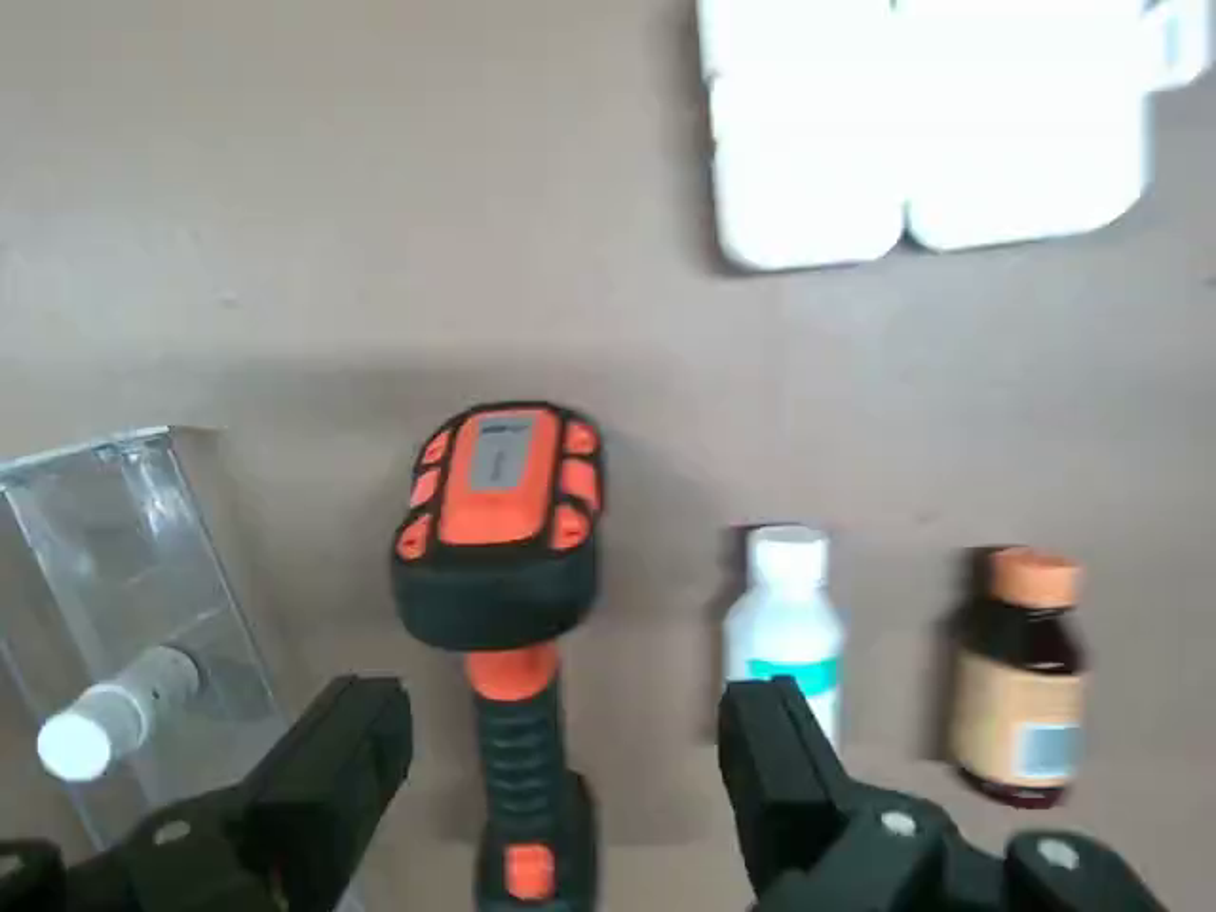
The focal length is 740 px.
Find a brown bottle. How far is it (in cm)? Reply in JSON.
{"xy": [1015, 730], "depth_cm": 27.7}
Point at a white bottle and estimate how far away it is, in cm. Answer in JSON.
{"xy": [783, 627], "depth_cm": 27.0}
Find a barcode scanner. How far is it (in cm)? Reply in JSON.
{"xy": [496, 536], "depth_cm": 19.7}
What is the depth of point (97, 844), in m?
0.322
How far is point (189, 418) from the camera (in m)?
0.290
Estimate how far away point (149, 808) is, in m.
0.319
